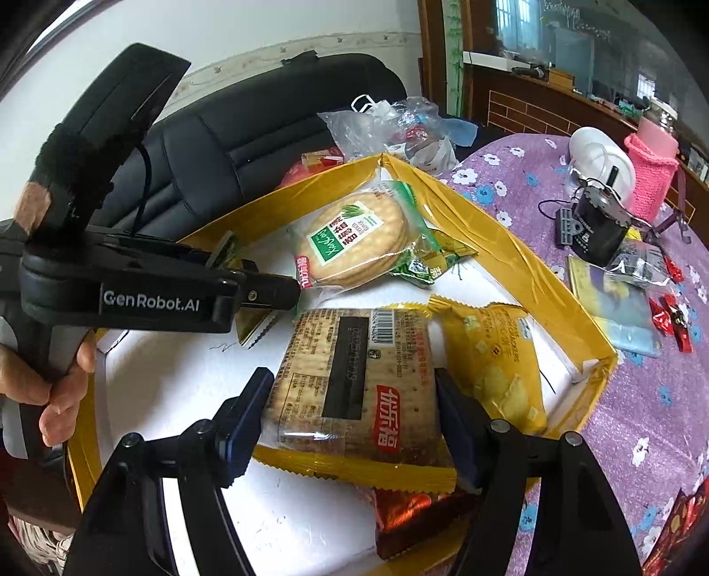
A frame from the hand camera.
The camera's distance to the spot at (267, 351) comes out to 15.9 centimetres.
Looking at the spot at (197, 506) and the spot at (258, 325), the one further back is the spot at (258, 325).
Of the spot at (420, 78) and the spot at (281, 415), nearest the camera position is the spot at (281, 415).
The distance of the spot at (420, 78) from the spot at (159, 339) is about 171.6 centimetres.
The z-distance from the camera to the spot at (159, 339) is 17.2 centimetres.
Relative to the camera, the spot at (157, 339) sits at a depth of 17.1 centimetres.
